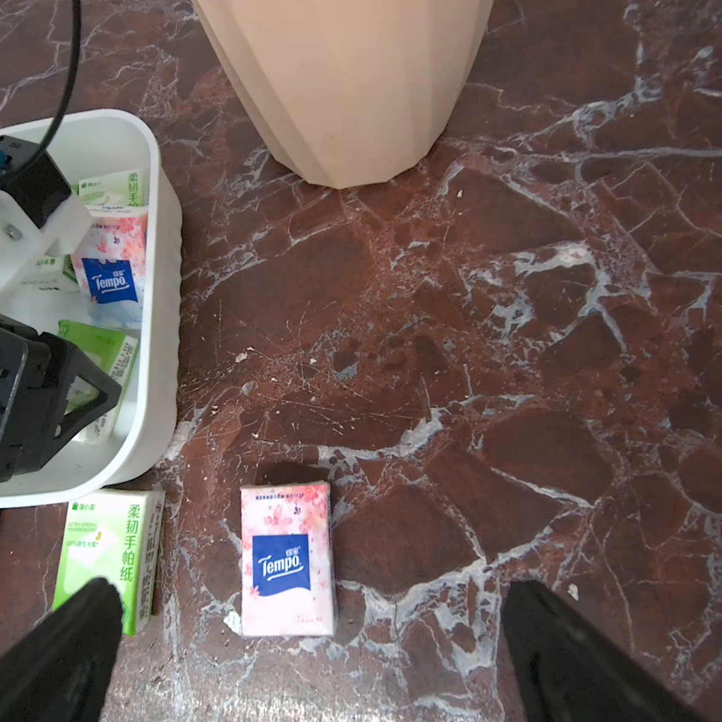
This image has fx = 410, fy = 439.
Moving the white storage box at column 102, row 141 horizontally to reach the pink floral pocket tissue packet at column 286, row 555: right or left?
right
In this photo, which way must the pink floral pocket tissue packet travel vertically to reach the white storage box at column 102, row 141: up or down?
up
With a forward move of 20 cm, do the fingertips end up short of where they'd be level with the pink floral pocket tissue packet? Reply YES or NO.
NO
